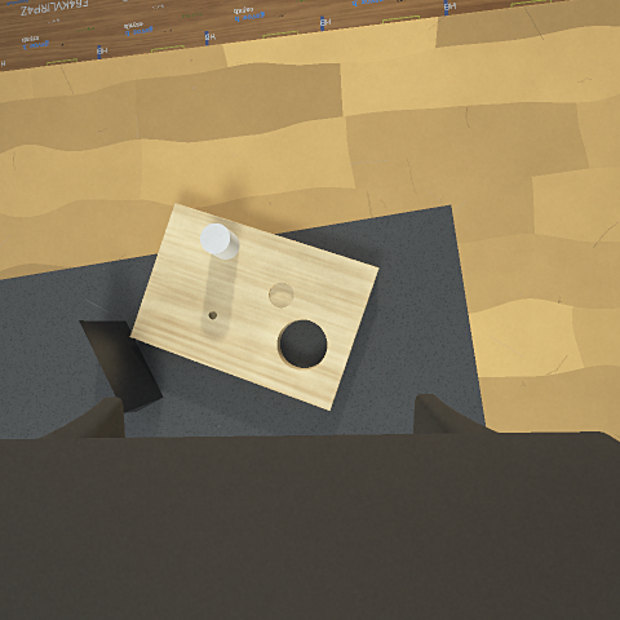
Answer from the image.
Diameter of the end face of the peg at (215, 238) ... 22 millimeters
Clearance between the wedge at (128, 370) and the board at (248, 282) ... 4 millimeters
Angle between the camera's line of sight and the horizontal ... 85 deg
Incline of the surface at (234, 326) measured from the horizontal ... 0 deg
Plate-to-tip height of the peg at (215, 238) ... 32 millimeters
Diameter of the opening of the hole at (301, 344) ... 38 millimeters
